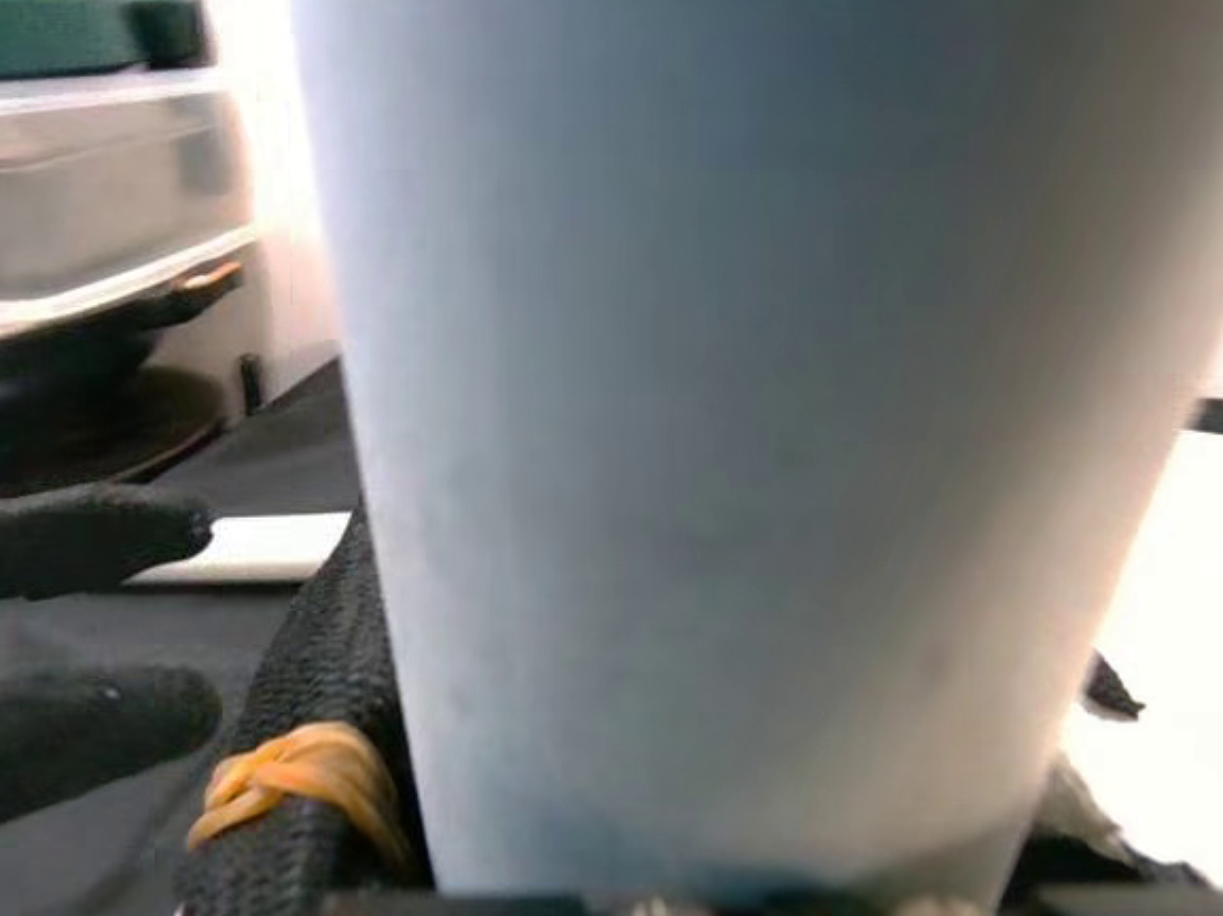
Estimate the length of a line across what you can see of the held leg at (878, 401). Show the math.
True size ≈ 5.2 cm
Edge pixels: (350, 401), (1194, 401)
Apparent size = 1194 - 350 = 844 px
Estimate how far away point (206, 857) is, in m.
0.059
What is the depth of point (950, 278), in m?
0.040
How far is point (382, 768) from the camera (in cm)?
6.6
